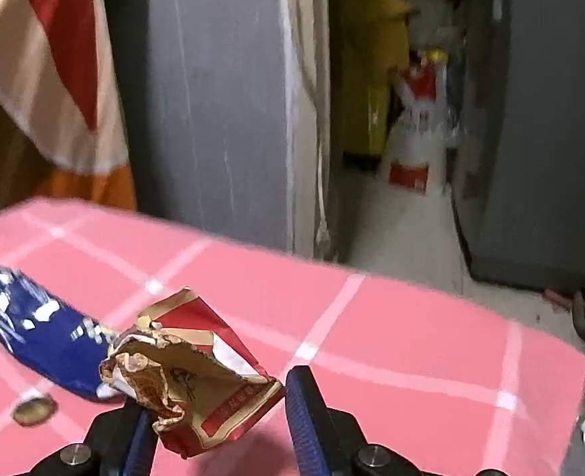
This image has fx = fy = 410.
Q: Would you say the spot at pixel (11, 27) or the spot at pixel (247, 209) is farther from the camera?
A: spot at pixel (247, 209)
Q: Which is nearer in depth, the spot at pixel (409, 379) or the spot at pixel (368, 321)?
A: spot at pixel (409, 379)
Q: Which sits further from the lens, the spot at pixel (35, 246) or the spot at pixel (490, 17)?
A: spot at pixel (490, 17)
